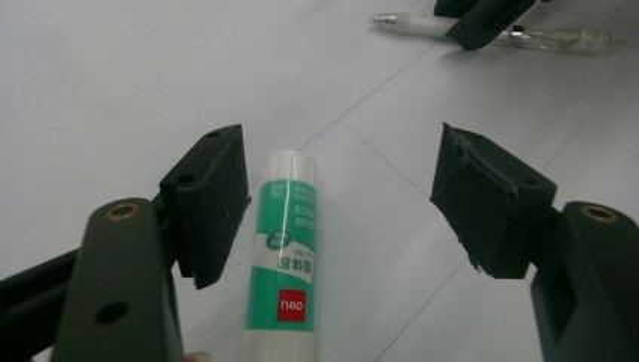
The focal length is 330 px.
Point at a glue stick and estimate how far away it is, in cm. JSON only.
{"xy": [278, 341], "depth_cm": 10.8}
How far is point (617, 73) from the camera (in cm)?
18.9
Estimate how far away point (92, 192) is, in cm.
16.0
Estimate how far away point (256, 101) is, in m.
0.184
